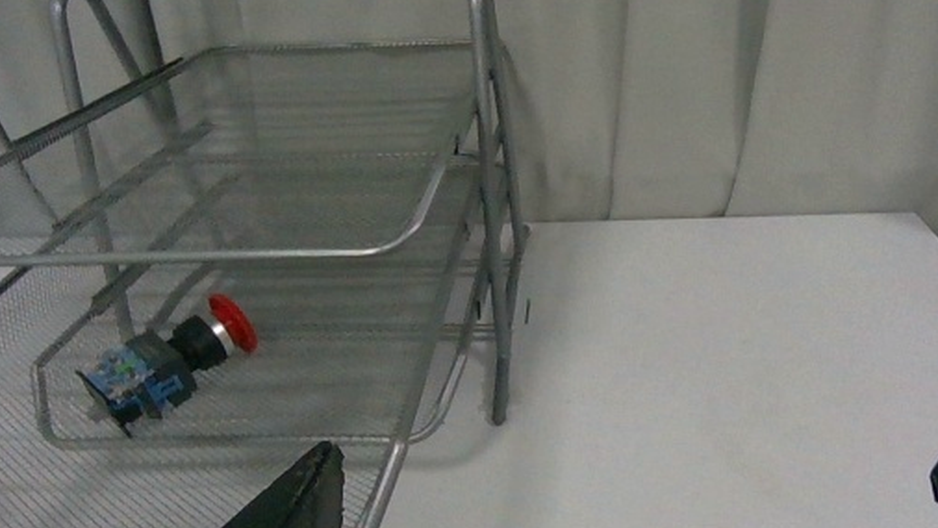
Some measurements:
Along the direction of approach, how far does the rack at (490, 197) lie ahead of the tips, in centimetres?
38.5
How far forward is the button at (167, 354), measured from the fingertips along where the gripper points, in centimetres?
22.8
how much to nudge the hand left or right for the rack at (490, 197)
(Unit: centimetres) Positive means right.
-5.3
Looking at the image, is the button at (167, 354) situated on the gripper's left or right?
left
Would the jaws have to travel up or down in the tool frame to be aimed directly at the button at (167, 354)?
down
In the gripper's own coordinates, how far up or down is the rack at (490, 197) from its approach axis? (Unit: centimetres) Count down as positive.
13.2
